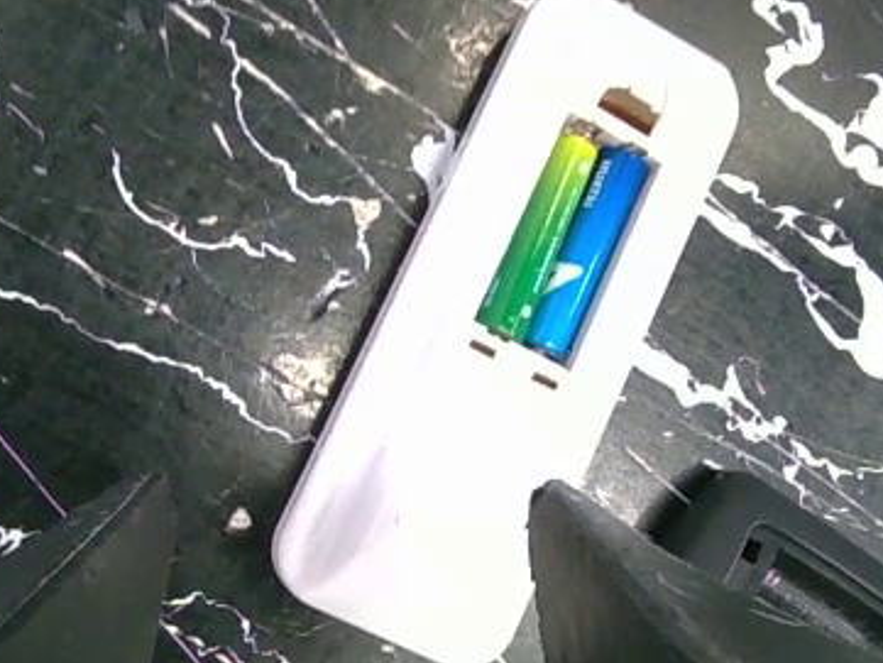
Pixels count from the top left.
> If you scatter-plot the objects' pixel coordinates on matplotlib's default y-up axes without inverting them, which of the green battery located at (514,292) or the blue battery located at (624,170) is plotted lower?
the blue battery
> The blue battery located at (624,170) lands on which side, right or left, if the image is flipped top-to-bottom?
right
